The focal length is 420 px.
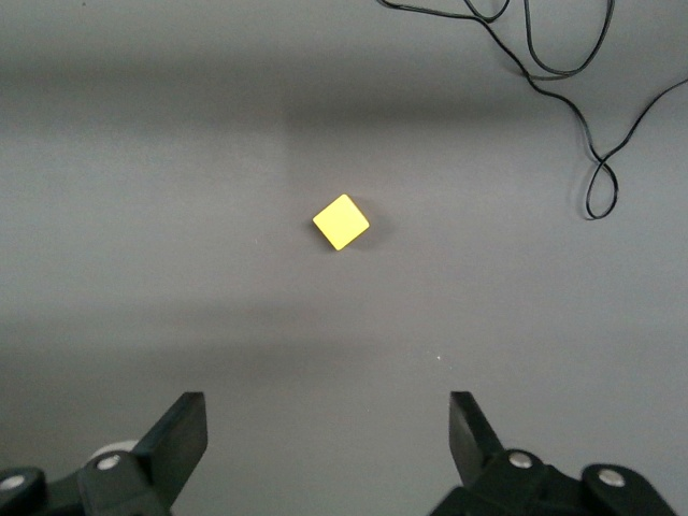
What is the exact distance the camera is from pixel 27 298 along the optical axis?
586 mm

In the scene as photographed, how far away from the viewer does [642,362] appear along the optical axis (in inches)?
22.43

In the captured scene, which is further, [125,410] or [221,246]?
[125,410]

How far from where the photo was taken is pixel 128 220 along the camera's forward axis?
1.853ft

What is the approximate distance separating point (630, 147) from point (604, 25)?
6.08 inches

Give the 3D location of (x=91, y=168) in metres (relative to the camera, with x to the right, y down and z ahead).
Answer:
(-0.344, -0.123, 0.556)

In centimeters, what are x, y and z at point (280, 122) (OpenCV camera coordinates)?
(-8.7, -17.9, 53.9)

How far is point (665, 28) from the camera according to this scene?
20.03 inches

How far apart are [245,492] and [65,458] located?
277 millimetres

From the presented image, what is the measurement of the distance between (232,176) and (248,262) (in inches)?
4.60

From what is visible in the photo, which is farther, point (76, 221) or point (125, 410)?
point (125, 410)

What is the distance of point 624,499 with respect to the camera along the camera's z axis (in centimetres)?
8.9

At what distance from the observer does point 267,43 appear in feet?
1.725

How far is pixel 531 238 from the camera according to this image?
550mm

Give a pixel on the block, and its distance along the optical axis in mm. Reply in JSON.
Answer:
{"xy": [341, 223], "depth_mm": 506}

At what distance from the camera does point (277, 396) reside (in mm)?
594

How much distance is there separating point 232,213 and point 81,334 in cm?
28.6

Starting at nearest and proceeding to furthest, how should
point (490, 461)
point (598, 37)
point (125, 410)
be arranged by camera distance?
point (490, 461) → point (598, 37) → point (125, 410)
